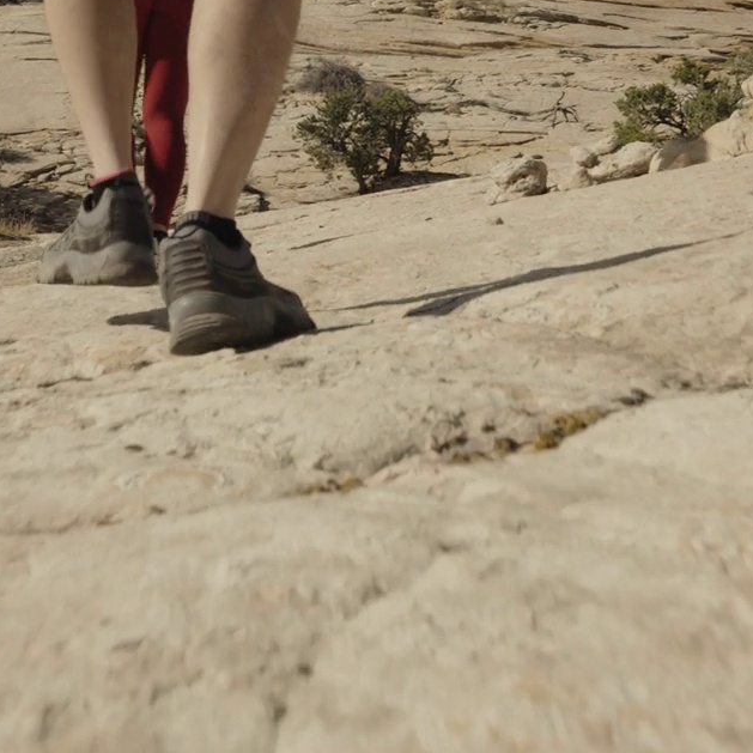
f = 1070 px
The direct distance between the hiking shoe near (223, 296) and the spot at pixel (98, 26) works out to 2 ft.
The camera sees the hiking shoe near (223, 296) at a depth of 4 ft.
From where the picture was taken, the spot at pixel (194, 292) is about 5 ft away.
For the spot at pixel (98, 26) versus the spot at pixel (213, 26), closer to the camera is the spot at pixel (213, 26).
The distance between the lens and the spot at pixel (169, 46) is 6 ft.
The direct distance between the spot at pixel (194, 292) and the spot at pixel (169, 46) works out to 2 ft.
